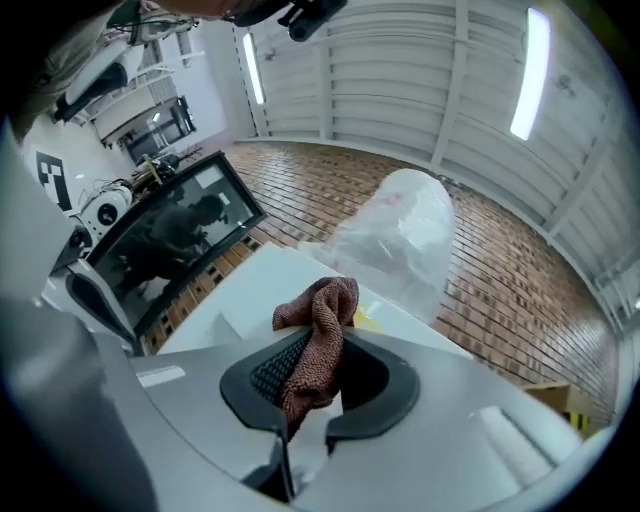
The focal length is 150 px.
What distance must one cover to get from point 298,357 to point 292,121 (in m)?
3.122

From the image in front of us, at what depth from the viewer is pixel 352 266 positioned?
225 millimetres

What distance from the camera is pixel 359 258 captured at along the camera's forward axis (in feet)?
0.748

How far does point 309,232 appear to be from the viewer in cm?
76.3

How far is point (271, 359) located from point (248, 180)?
59.19 inches

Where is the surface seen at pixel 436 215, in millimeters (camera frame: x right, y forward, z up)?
(230, 257, 74)

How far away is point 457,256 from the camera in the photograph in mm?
623

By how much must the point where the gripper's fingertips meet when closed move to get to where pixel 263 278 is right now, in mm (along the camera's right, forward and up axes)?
(-54, 43, 26)

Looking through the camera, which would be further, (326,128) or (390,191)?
(326,128)

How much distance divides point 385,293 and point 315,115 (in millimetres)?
2688

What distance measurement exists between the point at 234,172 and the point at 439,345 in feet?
2.624

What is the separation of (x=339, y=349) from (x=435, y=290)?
20.8 centimetres

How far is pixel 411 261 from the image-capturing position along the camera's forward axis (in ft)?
0.664

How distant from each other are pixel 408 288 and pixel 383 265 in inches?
1.95

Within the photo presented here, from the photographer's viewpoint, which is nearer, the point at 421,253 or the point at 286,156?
the point at 421,253

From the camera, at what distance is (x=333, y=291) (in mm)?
110

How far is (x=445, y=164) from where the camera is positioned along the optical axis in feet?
4.251

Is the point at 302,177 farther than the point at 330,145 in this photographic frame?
No

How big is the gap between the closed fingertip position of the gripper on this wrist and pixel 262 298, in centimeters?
5.9

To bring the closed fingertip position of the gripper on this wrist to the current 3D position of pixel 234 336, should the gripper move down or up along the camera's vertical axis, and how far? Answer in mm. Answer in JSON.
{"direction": "down", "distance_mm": 24}

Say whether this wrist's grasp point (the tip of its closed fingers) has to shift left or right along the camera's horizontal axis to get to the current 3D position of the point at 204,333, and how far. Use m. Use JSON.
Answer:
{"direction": "left", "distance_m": 0.110}

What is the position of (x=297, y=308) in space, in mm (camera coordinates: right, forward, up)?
(-18, 107, -41)

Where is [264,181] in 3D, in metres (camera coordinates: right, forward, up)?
(-0.485, 1.166, 0.599)

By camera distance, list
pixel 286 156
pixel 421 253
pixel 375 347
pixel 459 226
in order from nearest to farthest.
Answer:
pixel 375 347 < pixel 421 253 < pixel 459 226 < pixel 286 156

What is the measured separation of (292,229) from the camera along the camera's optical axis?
78.5 cm

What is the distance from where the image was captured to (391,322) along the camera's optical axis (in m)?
0.120

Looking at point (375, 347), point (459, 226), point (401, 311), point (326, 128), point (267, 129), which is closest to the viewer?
point (375, 347)
